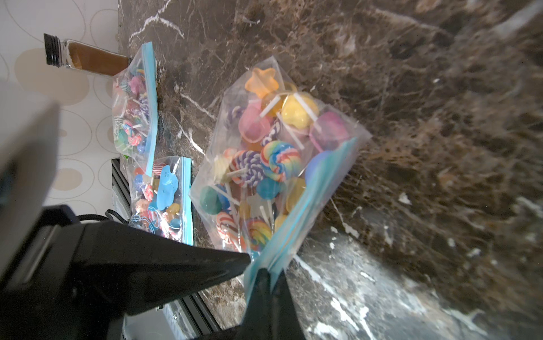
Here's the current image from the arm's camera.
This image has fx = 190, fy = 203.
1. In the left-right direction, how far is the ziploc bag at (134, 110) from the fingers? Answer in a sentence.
Compared with the fingertips, the ziploc bag at (134, 110) sits off to the side by 8.0 in left.
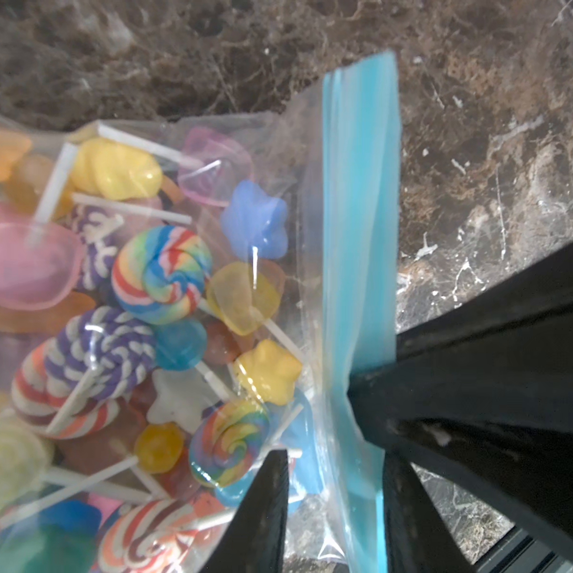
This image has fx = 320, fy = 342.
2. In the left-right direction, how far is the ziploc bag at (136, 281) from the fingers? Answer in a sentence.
Compared with the fingertips, the ziploc bag at (136, 281) sits off to the side by 2.2 in left.
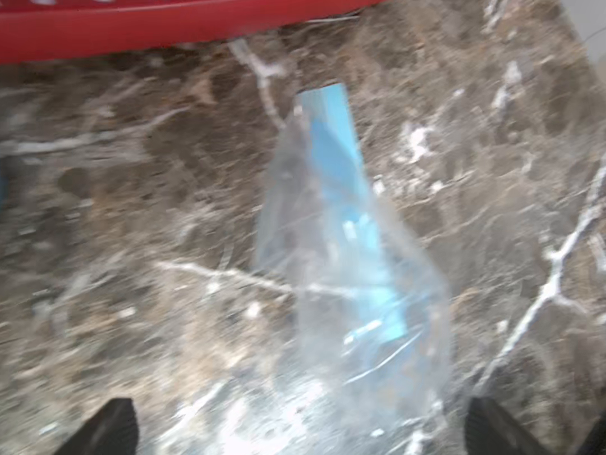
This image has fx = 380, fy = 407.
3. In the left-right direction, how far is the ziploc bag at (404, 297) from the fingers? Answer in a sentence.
Compared with the fingertips, the ziploc bag at (404, 297) sits off to the side by 2.8 in right.
